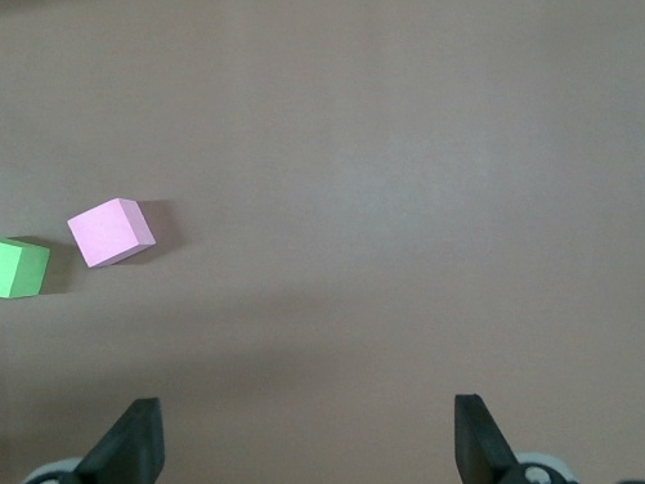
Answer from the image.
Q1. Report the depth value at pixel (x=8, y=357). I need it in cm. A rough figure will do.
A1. I'd say 63 cm.

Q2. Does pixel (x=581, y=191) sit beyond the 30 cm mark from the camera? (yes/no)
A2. Yes

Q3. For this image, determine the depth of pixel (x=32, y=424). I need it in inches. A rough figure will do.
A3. About 25 in from the camera.

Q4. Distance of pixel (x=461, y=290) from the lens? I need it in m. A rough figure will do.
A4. About 0.62 m from the camera.

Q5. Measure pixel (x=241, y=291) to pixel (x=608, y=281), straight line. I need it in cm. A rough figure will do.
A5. Roughly 46 cm in a straight line.

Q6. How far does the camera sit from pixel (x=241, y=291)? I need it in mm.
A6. 628 mm, roughly.

